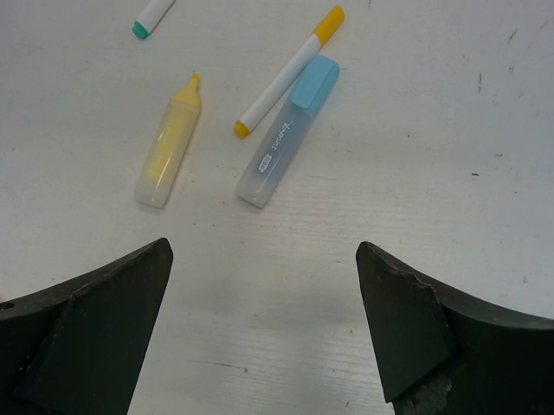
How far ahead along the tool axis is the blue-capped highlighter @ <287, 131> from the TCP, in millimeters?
109

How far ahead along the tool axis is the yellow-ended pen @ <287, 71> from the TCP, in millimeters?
158

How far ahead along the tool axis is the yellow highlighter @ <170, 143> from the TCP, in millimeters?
108

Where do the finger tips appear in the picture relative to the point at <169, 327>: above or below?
above

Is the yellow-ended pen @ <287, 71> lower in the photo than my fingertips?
no

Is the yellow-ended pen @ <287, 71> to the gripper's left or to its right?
right

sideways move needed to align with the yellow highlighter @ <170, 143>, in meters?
left: 0.070

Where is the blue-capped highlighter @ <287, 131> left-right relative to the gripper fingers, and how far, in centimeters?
right: 1.3

